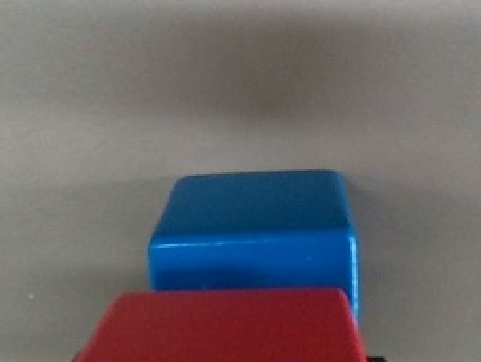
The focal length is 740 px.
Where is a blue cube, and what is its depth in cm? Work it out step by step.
Position in the image: (271, 228)
Opposite edges: (150, 242), (355, 242)
Span in the image = 355 - 150 = 205 px
Physical span ≈ 4.8 cm
Depth = focal length * physical span / span in the image = 740 * 4.8 / 205 = 17.3 cm
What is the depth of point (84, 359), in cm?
12.5
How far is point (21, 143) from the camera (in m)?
0.213
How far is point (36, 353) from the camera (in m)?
0.229
